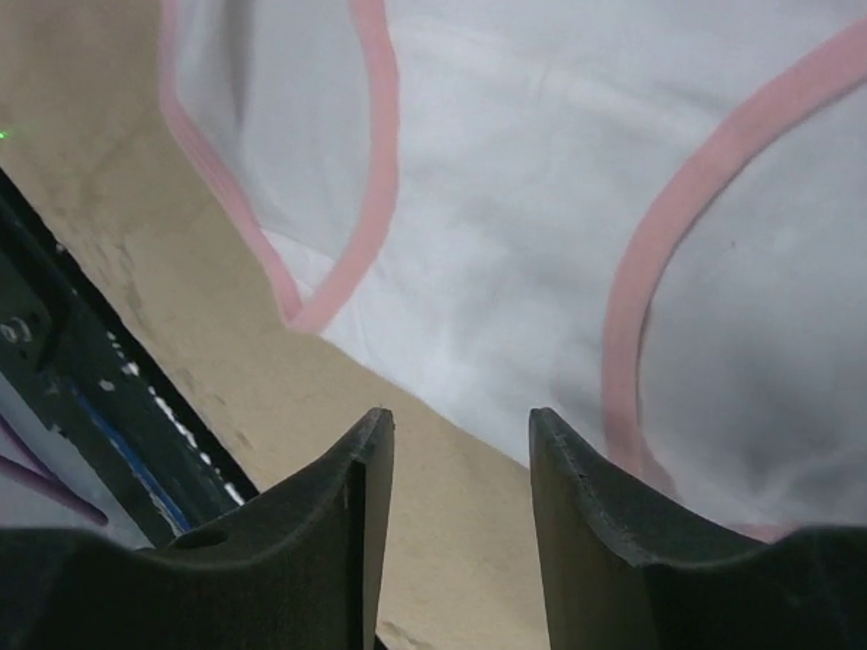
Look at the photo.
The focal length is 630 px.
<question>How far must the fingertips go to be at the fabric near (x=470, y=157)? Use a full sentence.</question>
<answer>The separation between the fingertips and the fabric near (x=470, y=157) measures 6.2 centimeters.</answer>
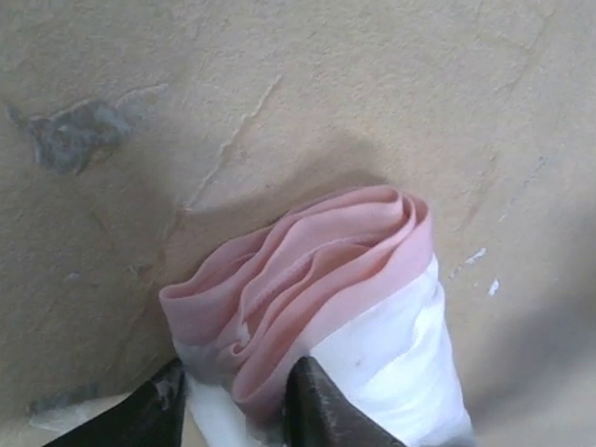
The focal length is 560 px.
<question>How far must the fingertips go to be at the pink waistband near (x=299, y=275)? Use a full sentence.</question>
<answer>The separation between the fingertips and the pink waistband near (x=299, y=275) measures 3.0 centimeters.</answer>
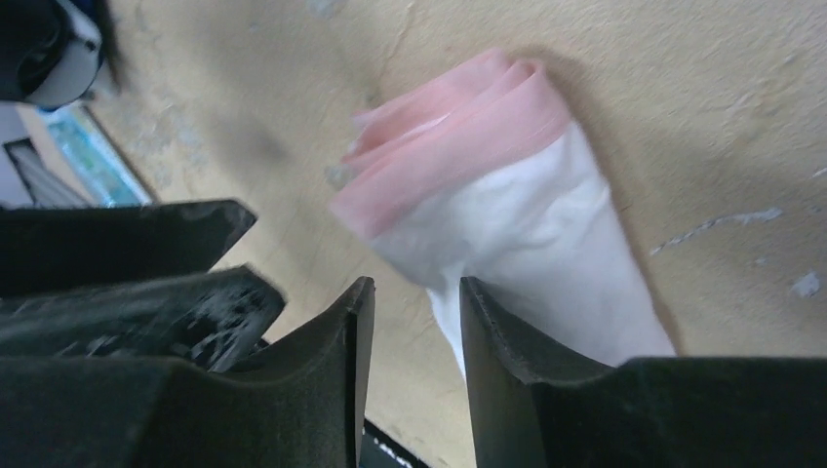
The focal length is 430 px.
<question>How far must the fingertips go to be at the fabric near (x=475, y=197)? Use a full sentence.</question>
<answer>The separation between the fingertips and the fabric near (x=475, y=197) measures 4.8 centimeters.</answer>
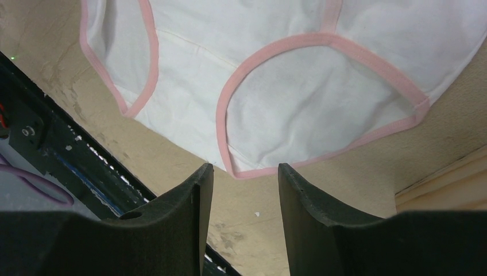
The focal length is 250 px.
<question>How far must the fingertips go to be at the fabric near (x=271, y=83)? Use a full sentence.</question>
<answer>The separation between the fingertips and the fabric near (x=271, y=83) measures 7.1 centimeters.</answer>
